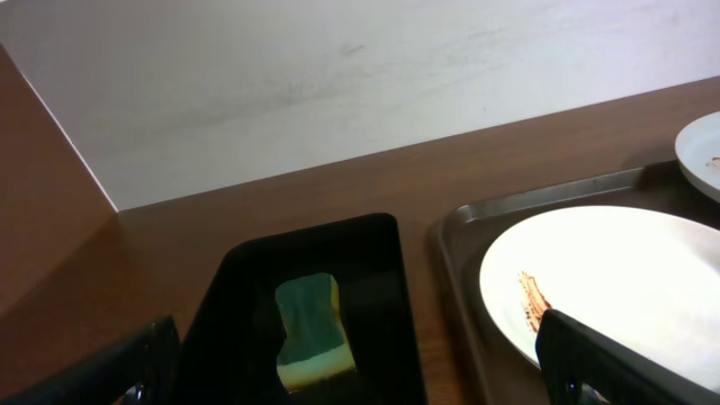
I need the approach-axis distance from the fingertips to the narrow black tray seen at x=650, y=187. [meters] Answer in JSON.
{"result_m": 0.271}
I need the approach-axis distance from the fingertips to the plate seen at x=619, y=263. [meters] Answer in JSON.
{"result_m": 0.177}
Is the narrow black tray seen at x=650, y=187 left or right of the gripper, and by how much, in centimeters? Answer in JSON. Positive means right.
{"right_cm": 29.7}
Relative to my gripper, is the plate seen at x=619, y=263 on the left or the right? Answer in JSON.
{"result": "right"}
